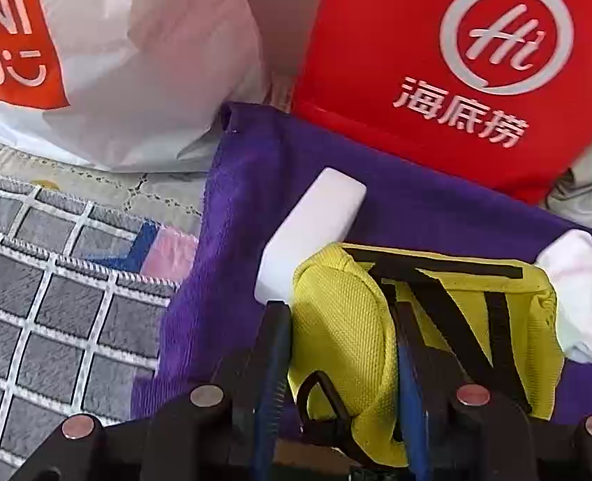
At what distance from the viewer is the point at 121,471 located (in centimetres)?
7.1

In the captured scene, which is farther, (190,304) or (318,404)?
(190,304)

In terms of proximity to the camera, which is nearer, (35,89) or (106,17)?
(106,17)

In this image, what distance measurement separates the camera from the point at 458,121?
10.95 inches

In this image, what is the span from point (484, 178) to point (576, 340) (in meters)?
0.147

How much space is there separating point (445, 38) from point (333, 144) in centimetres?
11.1

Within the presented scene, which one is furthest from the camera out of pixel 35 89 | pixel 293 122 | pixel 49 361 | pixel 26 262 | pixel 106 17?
pixel 293 122

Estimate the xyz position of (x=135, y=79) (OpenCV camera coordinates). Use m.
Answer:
(-0.083, -0.079, 0.196)

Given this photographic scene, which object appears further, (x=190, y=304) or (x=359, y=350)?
(x=190, y=304)

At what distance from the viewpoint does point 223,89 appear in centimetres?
25.3

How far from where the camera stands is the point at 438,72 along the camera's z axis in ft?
0.820

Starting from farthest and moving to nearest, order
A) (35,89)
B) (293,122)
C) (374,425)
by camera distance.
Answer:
1. (293,122)
2. (35,89)
3. (374,425)

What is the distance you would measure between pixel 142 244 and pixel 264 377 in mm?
200

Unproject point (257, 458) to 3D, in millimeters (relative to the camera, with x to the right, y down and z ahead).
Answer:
(-8, 40, 72)

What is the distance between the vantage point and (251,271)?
9.84 inches

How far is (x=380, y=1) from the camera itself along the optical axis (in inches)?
8.63

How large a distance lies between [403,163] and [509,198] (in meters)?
0.097

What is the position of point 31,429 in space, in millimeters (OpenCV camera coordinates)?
(-147, 106, 187)

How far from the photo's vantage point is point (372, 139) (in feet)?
1.010

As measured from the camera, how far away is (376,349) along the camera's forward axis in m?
0.105

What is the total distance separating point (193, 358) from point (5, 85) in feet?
0.593

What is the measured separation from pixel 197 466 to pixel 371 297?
65 millimetres

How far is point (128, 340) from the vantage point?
23.0 cm
